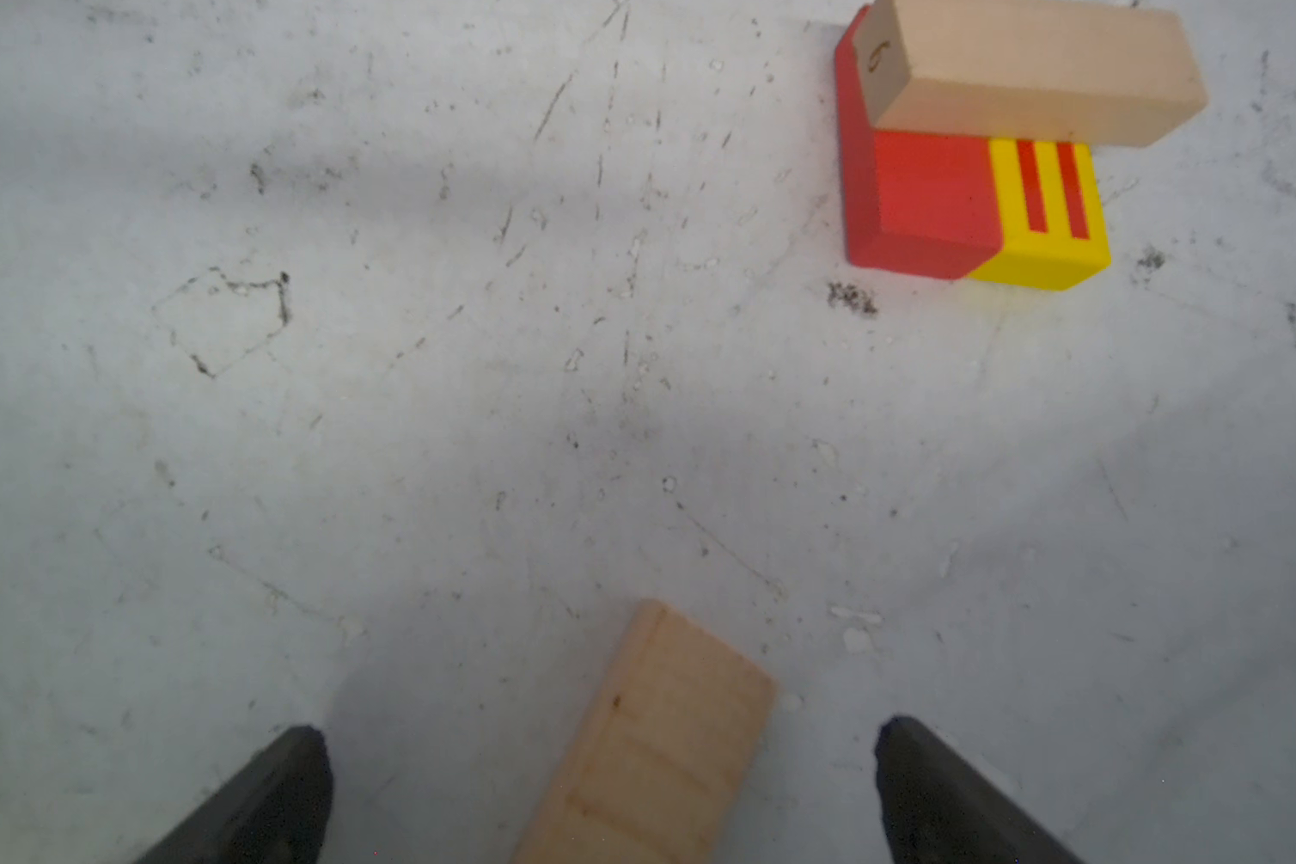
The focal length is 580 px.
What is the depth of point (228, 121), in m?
0.127
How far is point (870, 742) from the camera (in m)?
0.114
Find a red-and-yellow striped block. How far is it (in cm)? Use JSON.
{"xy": [935, 206], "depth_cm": 13.0}
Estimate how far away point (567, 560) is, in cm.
11.4
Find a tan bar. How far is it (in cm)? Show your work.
Position in the image: (1033, 63)
Edge pixels: (863, 52), (1203, 80)
Span in pixels = sqrt((1203 - 863)^2 + (80 - 52)^2) = 341 px
True span: about 7.7 cm
Distance = focal length * true span / span in pixels = 580 * 7.7 / 341 = 13.1 cm
